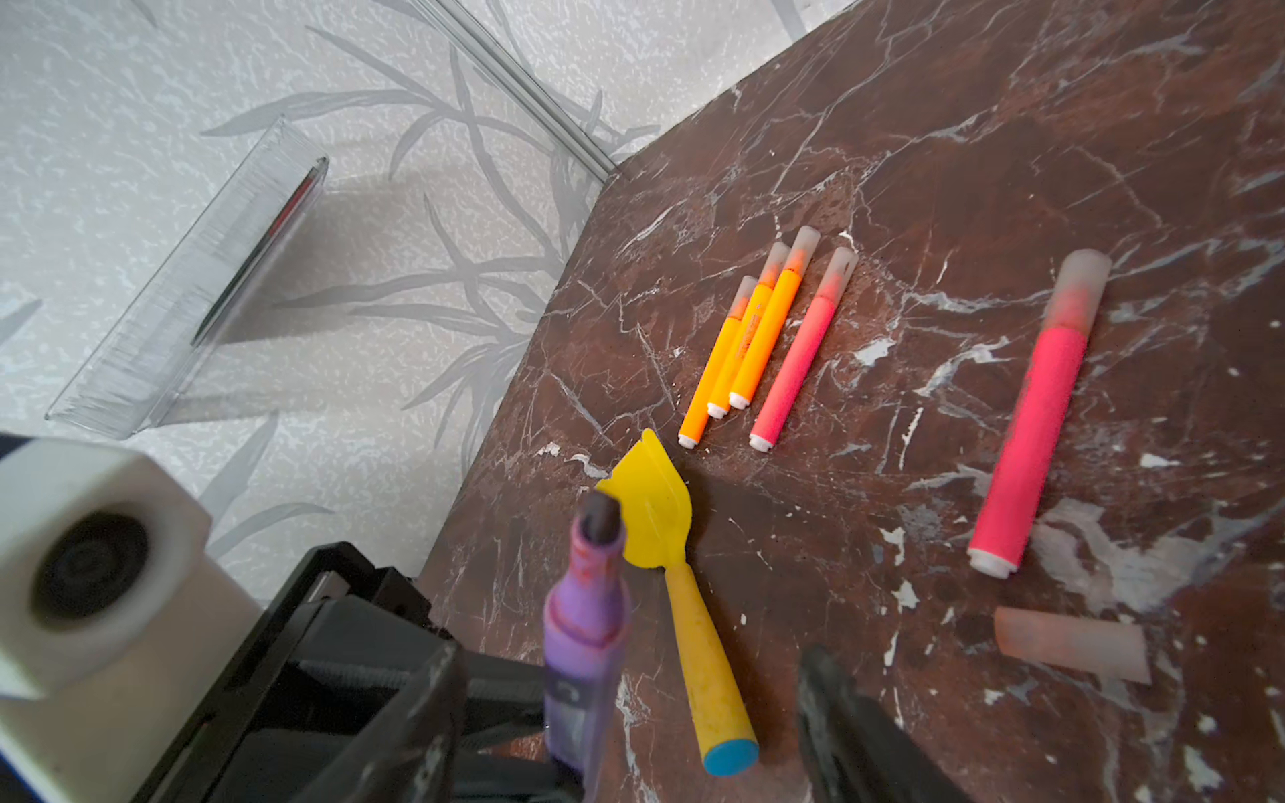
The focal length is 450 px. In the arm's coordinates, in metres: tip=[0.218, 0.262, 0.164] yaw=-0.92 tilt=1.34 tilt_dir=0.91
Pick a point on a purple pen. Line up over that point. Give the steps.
Purple pen: pixel (586, 606)
Where the gripper would land: (620, 663)
Offset right in the picture ≈ 0.014 m (measured parallel to the ground, though from here the point appears left of the landing spot)
Offset up in the picture ≈ 0.002 m
Picture right, in the arm's axes = (cos(yaw), sin(yaw)) = (cos(-0.92), sin(-0.92)) = (0.606, -0.796)
Picture up, in the arm's axes = (-sin(yaw), cos(yaw)) = (0.796, 0.606)
Move = offset right × picture right + offset up × picture up = 0.014 × (0.606, -0.796) + 0.002 × (0.796, 0.606) = (0.010, -0.010) m
New position = tip + move = (0.218, 0.262) + (0.010, -0.010) = (0.228, 0.252) m
Distance to move = √(0.010² + (-0.010)²) = 0.014 m
Lined up before the move (within 0.02 m)? 0.014 < 0.02, so yes
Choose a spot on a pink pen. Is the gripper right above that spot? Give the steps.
Pink pen: pixel (997, 545)
Where the gripper would land: (620, 663)
Offset right in the picture ≈ 0.058 m
Offset up in the picture ≈ 0.051 m
Picture right, in the arm's axes = (cos(yaw), sin(yaw)) = (cos(-0.92), sin(-0.92)) = (0.606, -0.796)
Picture up, in the arm's axes = (-sin(yaw), cos(yaw)) = (0.796, 0.606)
Move = offset right × picture right + offset up × picture up = 0.058 × (0.606, -0.796) + 0.051 × (0.796, 0.606) = (0.076, -0.015) m
New position = tip + move = (0.218, 0.262) + (0.076, -0.015) = (0.294, 0.247) m
Distance to move = √(0.076² + (-0.015)²) = 0.077 m
Lined up (within 0.02 m)? 0.077 ≥ 0.02, so no
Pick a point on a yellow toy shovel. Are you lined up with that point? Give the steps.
Yellow toy shovel: pixel (644, 480)
Where the gripper would land: (620, 663)
Offset right in the picture ≈ -0.117 m (measured parallel to the ground, though from here the point appears right of the landing spot)
Offset up in the picture ≈ 0.165 m
Picture right, in the arm's axes = (cos(yaw), sin(yaw)) = (cos(-0.92), sin(-0.92)) = (0.606, -0.796)
Picture up, in the arm's axes = (-sin(yaw), cos(yaw)) = (0.796, 0.606)
Move = offset right × picture right + offset up × picture up = -0.117 × (0.606, -0.796) + 0.165 × (0.796, 0.606) = (0.060, 0.193) m
New position = tip + move = (0.218, 0.262) + (0.060, 0.193) = (0.278, 0.455) m
Distance to move = √(0.060² + 0.193²) = 0.202 m
Lined up (within 0.02 m)? 0.202 ≥ 0.02, so no
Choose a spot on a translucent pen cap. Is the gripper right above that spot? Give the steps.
Translucent pen cap: pixel (1081, 277)
Where the gripper would land: (620, 663)
Offset right in the picture ≈ 0.132 m
Offset up in the picture ≈ 0.134 m
Picture right, in the arm's axes = (cos(yaw), sin(yaw)) = (cos(-0.92), sin(-0.92)) = (0.606, -0.796)
Picture up, in the arm's axes = (-sin(yaw), cos(yaw)) = (0.796, 0.606)
Move = offset right × picture right + offset up × picture up = 0.132 × (0.606, -0.796) + 0.134 × (0.796, 0.606) = (0.187, -0.024) m
New position = tip + move = (0.218, 0.262) + (0.187, -0.024) = (0.405, 0.238) m
Distance to move = √(0.187² + (-0.024)²) = 0.189 m
Lined up (within 0.02 m)? 0.189 ≥ 0.02, so no
